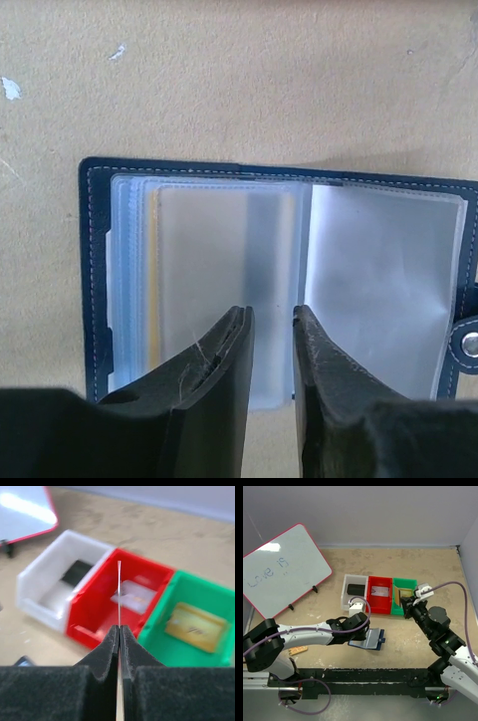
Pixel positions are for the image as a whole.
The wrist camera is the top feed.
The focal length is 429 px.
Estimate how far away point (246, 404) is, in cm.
13.1
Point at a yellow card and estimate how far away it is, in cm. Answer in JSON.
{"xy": [153, 270], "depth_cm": 15.9}
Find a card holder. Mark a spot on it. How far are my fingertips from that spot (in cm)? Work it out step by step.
Where the fingertips would meet: at (271, 315), depth ≈ 14.8 cm
Card holder: at (374, 263), depth ≈ 17.1 cm
Forward = object depth - fingertip depth = 17.1 - 14.8 = 2.3 cm
Right of the fingertips ≈ 3.9 cm
Down from the fingertips ≈ -1.7 cm
Total distance = sqrt(forward^2 + right^2 + down^2) = sqrt(2.3^2 + 3.9^2 + (-1.7)^2) = 4.8 cm
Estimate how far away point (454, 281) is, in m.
0.156
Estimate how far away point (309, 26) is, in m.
0.167
